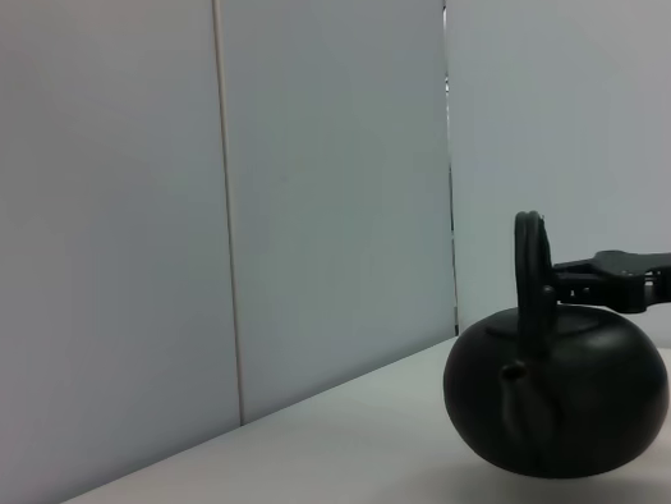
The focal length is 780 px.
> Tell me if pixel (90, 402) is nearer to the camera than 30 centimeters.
no
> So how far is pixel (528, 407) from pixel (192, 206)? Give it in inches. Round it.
About 13 inches, straight-line.
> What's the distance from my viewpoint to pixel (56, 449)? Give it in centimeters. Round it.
53 centimeters from the camera.
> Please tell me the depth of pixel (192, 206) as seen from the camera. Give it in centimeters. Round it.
Roughly 62 centimeters from the viewpoint.
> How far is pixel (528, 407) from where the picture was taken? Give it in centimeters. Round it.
Depth: 42 centimeters.
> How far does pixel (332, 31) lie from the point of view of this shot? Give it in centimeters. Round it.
Estimated at 76 centimeters.
